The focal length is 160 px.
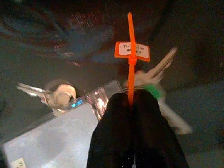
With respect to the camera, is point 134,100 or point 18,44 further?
point 18,44

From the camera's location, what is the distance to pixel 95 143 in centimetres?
6.1

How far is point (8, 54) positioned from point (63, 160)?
10.0 centimetres

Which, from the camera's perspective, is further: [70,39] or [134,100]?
[70,39]

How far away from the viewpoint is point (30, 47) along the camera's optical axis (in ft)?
0.450

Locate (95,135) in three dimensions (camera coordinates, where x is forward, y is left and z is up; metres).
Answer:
(0.065, 0.007, -0.021)

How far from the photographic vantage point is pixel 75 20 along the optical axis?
0.457 ft

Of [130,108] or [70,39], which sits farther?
[70,39]

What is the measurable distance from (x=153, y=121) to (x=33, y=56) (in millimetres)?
117

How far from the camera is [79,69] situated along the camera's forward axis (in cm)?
13.2

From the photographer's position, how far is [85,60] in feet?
0.437

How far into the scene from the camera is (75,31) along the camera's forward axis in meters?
0.138

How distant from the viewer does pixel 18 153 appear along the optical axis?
11.1 centimetres

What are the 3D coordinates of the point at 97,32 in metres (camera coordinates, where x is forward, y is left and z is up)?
(0.137, 0.013, 0.045)

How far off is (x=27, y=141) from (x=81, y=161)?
4.0 cm

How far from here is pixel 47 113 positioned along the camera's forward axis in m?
0.127

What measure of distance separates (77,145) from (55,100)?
4.2 centimetres
